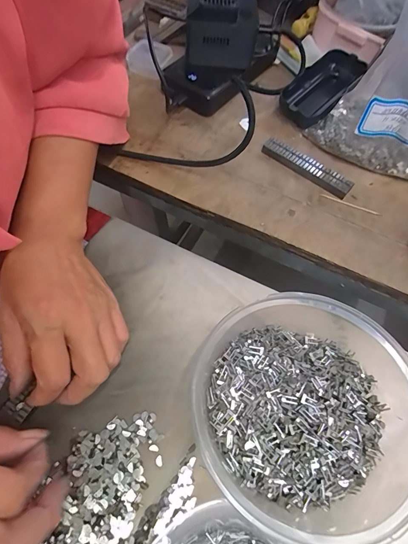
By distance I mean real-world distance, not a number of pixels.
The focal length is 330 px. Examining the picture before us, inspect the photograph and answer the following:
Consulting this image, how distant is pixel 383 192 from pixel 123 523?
362mm

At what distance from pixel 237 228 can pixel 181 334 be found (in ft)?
0.380

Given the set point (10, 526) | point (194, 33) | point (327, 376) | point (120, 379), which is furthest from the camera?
point (194, 33)

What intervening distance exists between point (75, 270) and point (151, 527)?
0.597 feet

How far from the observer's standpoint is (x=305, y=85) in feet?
1.283

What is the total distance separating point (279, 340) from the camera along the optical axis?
0.236 metres

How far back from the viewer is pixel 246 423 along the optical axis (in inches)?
8.09

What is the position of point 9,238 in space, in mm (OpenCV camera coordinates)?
(-112, -19, 190)

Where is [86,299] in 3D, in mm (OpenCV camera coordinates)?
(-80, 19, 223)

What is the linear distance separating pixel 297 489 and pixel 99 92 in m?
0.320

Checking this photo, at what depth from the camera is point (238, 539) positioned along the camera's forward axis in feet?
0.680

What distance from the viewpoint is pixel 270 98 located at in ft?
1.292

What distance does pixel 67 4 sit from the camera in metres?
0.212

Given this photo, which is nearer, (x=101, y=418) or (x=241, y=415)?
(x=241, y=415)

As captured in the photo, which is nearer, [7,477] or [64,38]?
[7,477]

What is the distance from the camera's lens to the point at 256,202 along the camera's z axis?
0.324 meters

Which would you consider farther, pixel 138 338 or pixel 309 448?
pixel 138 338

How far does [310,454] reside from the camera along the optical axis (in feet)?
0.656

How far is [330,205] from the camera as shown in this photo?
0.325m

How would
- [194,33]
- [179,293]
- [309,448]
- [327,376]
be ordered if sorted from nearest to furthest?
[309,448] → [327,376] → [179,293] → [194,33]

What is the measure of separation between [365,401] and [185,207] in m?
0.223

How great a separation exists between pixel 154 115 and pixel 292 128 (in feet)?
0.518

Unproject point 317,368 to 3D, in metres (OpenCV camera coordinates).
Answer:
(0.078, 0.067, 0.225)
